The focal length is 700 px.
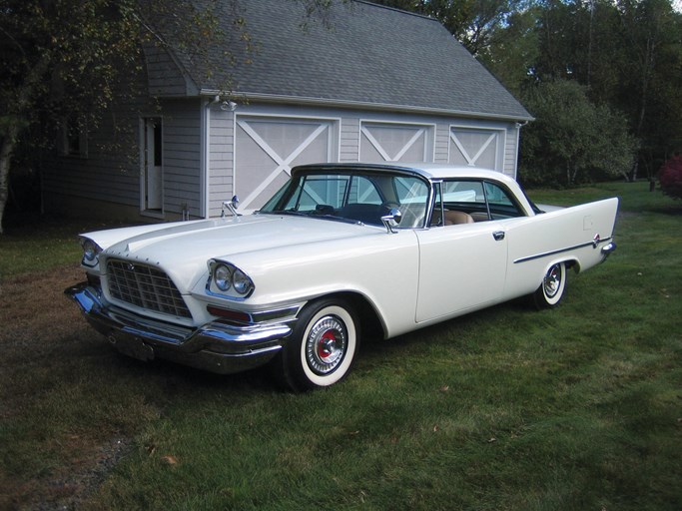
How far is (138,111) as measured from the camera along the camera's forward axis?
13.5 metres

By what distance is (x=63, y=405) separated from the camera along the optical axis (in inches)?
171

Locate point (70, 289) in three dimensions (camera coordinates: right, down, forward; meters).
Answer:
(-2.01, 0.26, 5.21)

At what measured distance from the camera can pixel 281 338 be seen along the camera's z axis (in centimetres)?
425

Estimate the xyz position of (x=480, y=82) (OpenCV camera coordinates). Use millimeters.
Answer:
(3704, -4591, 18531)

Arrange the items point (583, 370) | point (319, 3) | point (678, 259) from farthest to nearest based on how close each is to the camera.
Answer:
point (319, 3), point (678, 259), point (583, 370)

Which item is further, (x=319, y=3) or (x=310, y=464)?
(x=319, y=3)

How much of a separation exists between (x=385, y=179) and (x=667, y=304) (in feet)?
11.4

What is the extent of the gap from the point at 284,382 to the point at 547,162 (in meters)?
21.9

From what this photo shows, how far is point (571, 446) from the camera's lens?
3.83 metres

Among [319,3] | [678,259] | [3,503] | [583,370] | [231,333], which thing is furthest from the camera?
[319,3]

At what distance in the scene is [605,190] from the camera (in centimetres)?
2334

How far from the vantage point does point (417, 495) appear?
10.9 feet

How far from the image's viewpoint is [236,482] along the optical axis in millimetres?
3465

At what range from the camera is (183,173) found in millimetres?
12641

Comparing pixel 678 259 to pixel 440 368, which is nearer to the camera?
pixel 440 368

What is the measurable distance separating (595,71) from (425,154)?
78.0 ft

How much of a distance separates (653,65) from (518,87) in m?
8.05

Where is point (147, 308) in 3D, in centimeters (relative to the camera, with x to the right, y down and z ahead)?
(-129, 36, 465)

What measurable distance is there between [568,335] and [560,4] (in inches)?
1483

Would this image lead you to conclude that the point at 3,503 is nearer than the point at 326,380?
Yes

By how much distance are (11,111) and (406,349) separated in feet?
27.1

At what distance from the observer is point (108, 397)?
4.49 m
